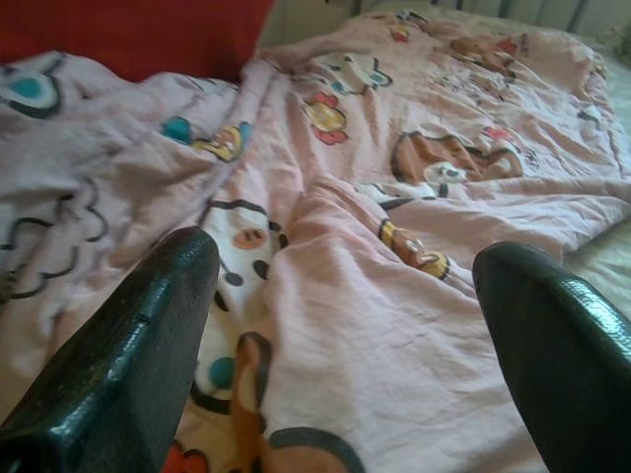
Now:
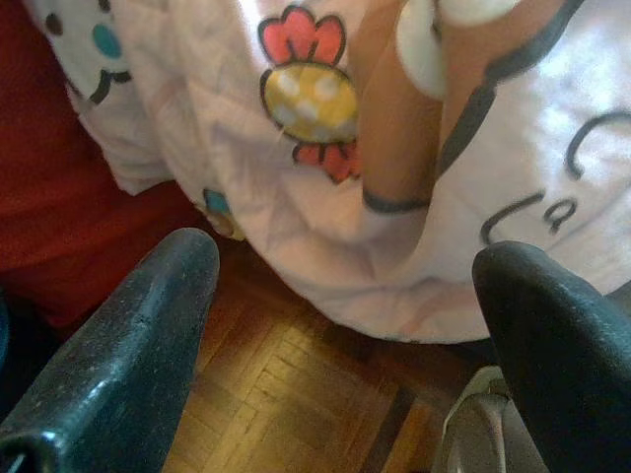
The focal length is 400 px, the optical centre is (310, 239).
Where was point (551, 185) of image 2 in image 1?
out of view
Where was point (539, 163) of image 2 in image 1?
out of view
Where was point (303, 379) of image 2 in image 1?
out of view
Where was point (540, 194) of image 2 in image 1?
out of view
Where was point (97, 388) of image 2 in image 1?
on the gripper
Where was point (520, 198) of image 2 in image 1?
out of view
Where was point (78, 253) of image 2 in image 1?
out of view
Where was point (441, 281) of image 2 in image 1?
out of view
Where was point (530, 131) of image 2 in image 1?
out of view
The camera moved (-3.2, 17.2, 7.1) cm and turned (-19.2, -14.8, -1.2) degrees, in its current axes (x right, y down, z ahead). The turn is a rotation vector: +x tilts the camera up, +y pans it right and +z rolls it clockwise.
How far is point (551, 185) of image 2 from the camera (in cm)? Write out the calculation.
Same point in image 1: out of view, so can't triangulate
Depth ≈ 18.2 cm
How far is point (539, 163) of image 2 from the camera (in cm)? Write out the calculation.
Same point in image 1: out of view, so can't triangulate
Depth ≈ 17.9 cm
